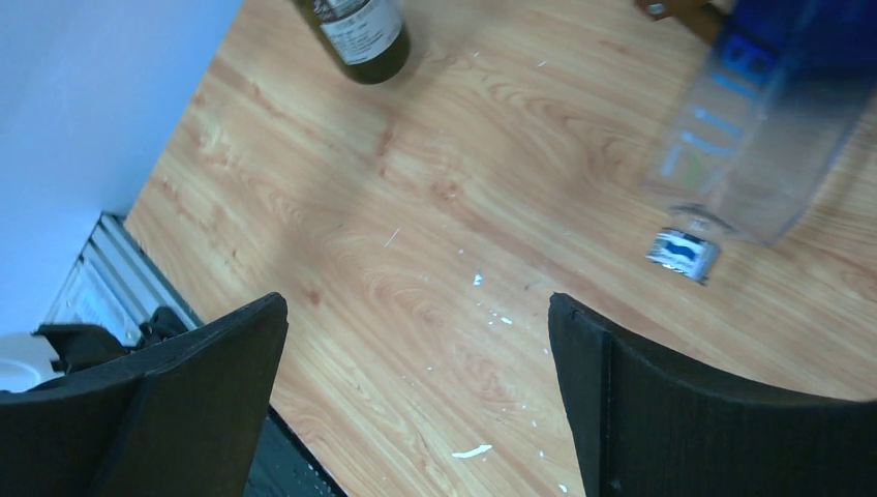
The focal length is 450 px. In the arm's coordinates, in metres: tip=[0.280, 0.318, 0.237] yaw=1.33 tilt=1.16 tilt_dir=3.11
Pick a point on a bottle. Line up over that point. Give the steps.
Bottle: at (357, 26)
Spot straight below the gripper: (547, 333)
Error right in the image ≈ -0.108 m
Error up in the image ≈ 0.227 m
Image right, in the arm's axes = (cos(yaw), sin(yaw)) = (cos(1.33), sin(1.33)) = (0.238, 0.971)
Image up, in the arm's axes = (-sin(yaw), cos(yaw)) = (-0.971, 0.238)
Move = error right × image right + error up × image up = -0.108 × (0.238, 0.971) + 0.227 × (-0.971, 0.238) = (-0.246, -0.051) m
New position = tip + move = (0.280, 0.318) + (-0.246, -0.051) = (0.034, 0.267) m
Distance to move = √((-0.246)² + (-0.051)²) = 0.251 m
Lined up to begin with (within 0.02 m)? 0.251 ≥ 0.02, so no
